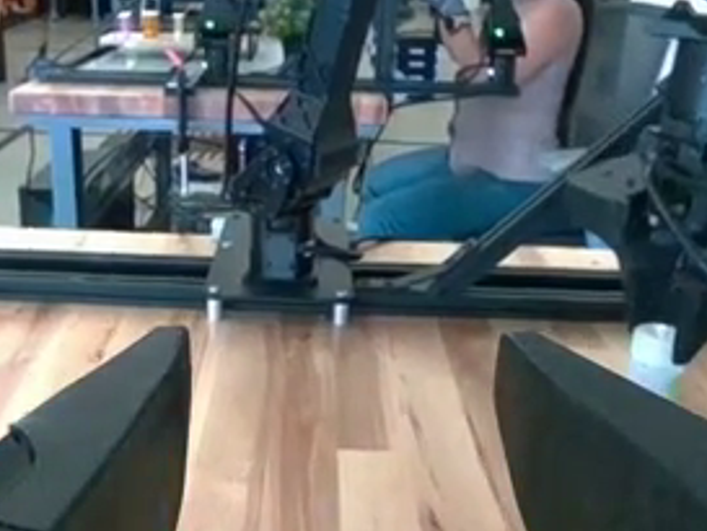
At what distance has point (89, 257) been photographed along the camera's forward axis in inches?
30.48

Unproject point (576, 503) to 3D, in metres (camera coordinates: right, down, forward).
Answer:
(0.022, 0.024, 0.088)

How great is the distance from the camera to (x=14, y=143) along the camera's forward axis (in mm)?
4236

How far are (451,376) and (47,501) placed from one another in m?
0.587

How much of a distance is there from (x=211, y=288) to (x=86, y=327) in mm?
107

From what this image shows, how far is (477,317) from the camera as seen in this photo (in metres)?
0.738

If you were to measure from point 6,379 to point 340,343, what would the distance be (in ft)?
0.837

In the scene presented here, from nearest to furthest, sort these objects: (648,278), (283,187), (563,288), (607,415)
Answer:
(607,415) < (648,278) < (283,187) < (563,288)

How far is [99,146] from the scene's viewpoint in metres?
1.974

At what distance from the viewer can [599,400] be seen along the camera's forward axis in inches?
3.41

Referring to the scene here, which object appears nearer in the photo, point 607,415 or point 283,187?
point 607,415

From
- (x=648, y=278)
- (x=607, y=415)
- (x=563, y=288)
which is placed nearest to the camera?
(x=607, y=415)

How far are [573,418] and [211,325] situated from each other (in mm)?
623

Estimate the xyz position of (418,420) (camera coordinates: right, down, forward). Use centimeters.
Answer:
(4.2, 10.4, 57.6)

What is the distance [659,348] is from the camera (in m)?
0.571

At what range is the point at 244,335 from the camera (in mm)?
681

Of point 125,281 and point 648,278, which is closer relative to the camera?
point 648,278

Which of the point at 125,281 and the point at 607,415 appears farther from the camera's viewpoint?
the point at 125,281

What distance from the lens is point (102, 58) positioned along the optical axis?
6.605ft

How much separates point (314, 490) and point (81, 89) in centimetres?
139.9

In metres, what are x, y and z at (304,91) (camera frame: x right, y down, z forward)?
(-0.040, -0.137, 0.656)

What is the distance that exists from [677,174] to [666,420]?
471 millimetres

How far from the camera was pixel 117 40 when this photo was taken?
2177 millimetres
